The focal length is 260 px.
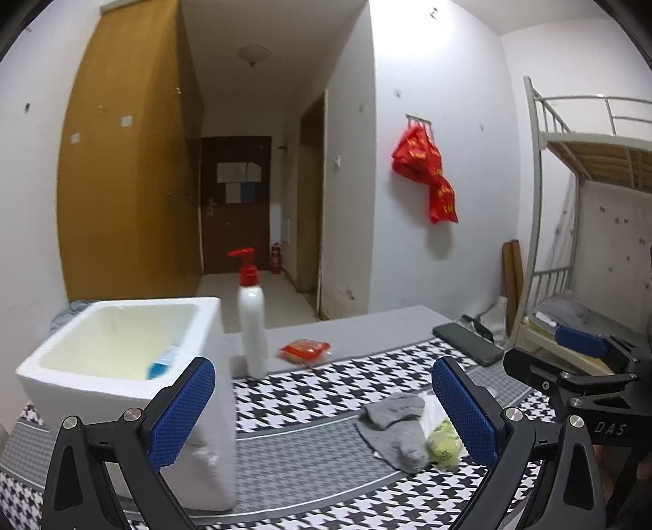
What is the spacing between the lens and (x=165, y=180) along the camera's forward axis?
1.601 m

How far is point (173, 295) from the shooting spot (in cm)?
179.2

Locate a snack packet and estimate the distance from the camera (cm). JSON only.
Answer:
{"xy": [305, 351], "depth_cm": 42.3}

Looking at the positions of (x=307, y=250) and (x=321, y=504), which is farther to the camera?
(x=307, y=250)

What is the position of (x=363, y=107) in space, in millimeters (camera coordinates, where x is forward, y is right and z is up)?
(1409, 233, 982)

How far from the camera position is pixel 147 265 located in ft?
4.083

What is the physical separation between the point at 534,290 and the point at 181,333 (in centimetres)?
172.9

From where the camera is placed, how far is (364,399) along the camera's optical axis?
1.106ft

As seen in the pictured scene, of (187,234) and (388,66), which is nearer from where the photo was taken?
(388,66)

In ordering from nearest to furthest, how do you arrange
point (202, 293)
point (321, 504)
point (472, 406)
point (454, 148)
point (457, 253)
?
point (472, 406) < point (321, 504) < point (454, 148) < point (457, 253) < point (202, 293)

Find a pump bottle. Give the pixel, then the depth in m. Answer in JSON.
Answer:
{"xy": [252, 325], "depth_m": 0.353}

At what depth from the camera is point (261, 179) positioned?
3633 mm

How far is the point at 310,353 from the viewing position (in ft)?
1.375

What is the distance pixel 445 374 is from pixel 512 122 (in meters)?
2.706

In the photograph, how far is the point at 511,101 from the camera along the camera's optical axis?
1644 mm

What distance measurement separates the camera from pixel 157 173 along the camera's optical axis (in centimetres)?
137.5

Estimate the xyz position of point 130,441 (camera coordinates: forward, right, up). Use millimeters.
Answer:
(46, -57, -50)

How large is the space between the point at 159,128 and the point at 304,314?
1.997 m

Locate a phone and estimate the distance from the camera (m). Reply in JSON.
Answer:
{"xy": [468, 343], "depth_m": 0.460}

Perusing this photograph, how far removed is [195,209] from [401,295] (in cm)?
279.3
